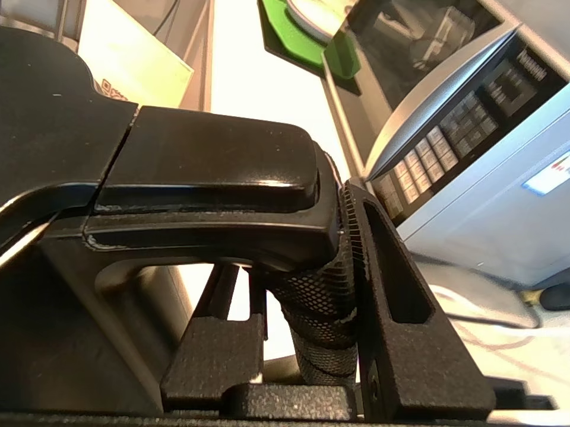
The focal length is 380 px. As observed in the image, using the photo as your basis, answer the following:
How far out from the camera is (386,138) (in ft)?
1.68

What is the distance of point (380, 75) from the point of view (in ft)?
1.98

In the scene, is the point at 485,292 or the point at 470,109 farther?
the point at 485,292

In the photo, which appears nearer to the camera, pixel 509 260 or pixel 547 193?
pixel 547 193

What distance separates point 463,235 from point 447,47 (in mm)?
239

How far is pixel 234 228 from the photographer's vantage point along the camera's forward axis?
0.260 ft

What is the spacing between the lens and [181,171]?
7.8 cm

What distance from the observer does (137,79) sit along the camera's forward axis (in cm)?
30.2

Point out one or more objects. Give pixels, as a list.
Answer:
- kettle (14, 147)

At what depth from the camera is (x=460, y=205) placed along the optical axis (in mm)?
456

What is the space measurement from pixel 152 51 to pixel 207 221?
0.25 metres

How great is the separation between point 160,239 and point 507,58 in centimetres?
43.7

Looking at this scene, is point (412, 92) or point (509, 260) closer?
point (412, 92)

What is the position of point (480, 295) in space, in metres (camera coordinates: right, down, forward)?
(0.298, 0.126, 0.585)

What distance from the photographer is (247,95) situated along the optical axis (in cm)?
61.8

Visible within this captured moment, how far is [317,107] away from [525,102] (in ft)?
1.30

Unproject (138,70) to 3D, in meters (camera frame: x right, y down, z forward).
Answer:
(-0.116, -0.112, 0.296)

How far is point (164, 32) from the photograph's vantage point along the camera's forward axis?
3.947ft
